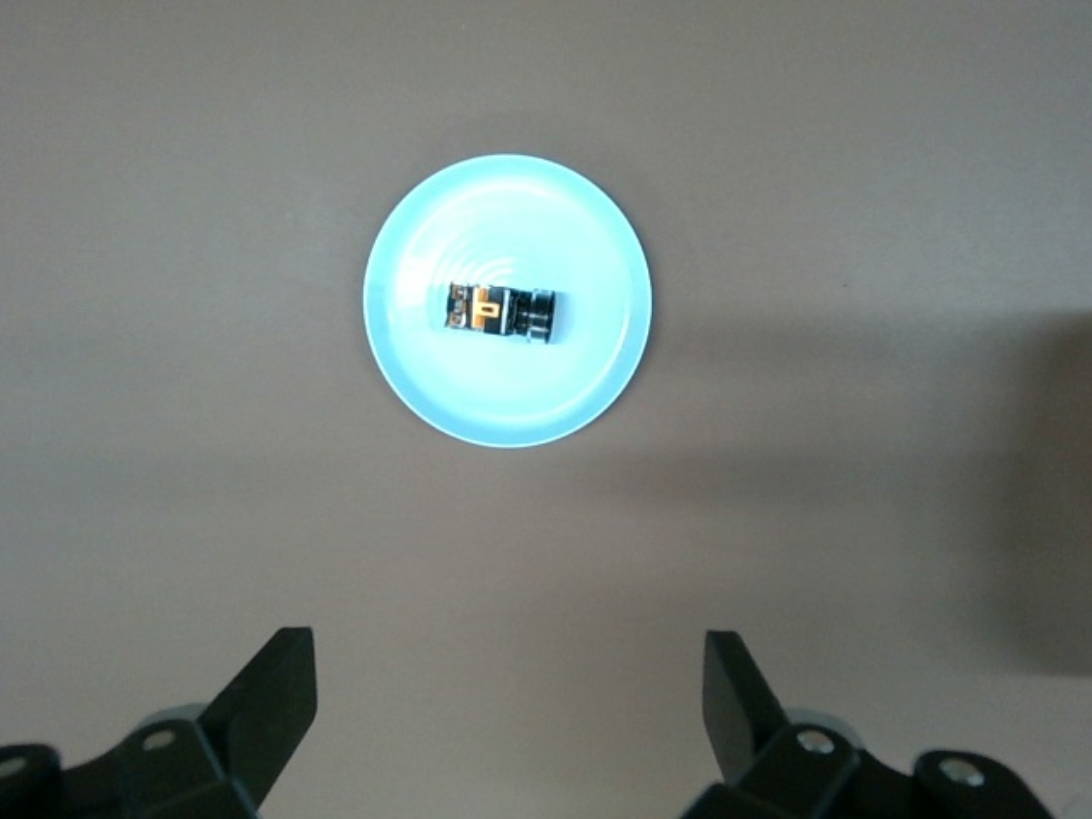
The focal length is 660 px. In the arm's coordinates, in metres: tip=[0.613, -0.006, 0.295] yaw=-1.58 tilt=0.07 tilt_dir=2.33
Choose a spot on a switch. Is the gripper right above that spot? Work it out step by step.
Switch: at (499, 311)
Spot straight below the gripper: (557, 450)
Gap right in the image ~ -0.033 m
Gap up in the image ~ 0.095 m
Image right, in the arm's axes = (cos(yaw), sin(yaw)) = (cos(-1.58), sin(-1.58)) = (-0.009, -1.000)
Image up, in the arm's axes = (-sin(yaw), cos(yaw)) = (1.000, -0.009)
Move = gap right * image right + gap up * image up = -0.033 * (-0.009, -1.000) + 0.095 * (1.000, -0.009) = (0.095, 0.032) m
New position = tip + move = (0.613, -0.006) + (0.095, 0.032) = (0.708, 0.026) m
Length of the move = sqrt(0.095**2 + 0.032**2) = 0.100 m
Lined up (within 0.02 m)? 0.100 >= 0.02, so no
